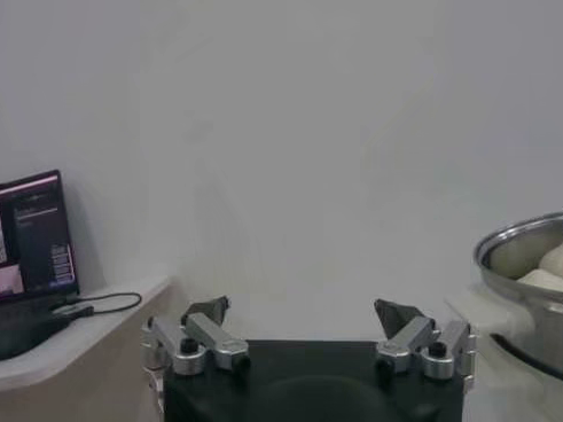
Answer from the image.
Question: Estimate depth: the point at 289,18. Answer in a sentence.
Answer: Measured from the camera, the point at 289,18 is 67.2 cm away.

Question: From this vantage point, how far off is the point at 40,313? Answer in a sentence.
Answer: The range from the camera to the point at 40,313 is 58.9 cm.

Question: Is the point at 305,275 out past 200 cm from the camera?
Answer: no

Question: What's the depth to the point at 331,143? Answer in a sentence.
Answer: The z-distance from the camera to the point at 331,143 is 68.3 cm.

